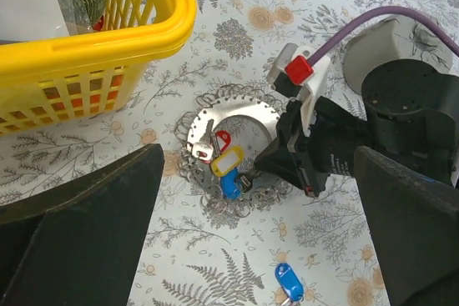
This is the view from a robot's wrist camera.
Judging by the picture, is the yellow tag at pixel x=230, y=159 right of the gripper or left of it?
left
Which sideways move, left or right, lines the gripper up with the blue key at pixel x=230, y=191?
left
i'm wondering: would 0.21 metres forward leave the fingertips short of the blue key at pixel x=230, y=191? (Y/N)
N
